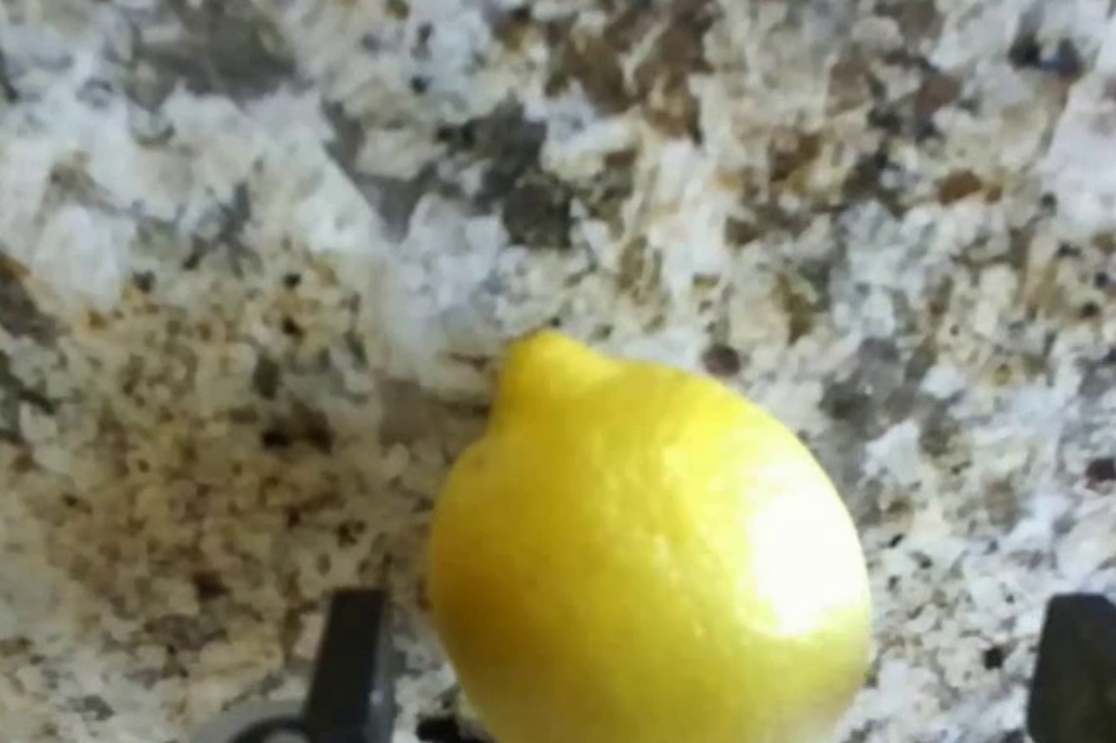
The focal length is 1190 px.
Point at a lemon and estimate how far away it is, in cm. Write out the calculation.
Location: (650, 575)
Opposite edges: (443, 489), (855, 693)
Apparent span = √((855 − 443)² + (693 − 489)²) = 460 px
Actual span ≈ 5.9 cm
Depth = focal length × actual span / apparent span = 1190 × 5.9 / 460 = 15.3 cm
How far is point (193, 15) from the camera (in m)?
0.153
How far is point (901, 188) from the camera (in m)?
0.170
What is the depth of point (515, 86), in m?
0.160
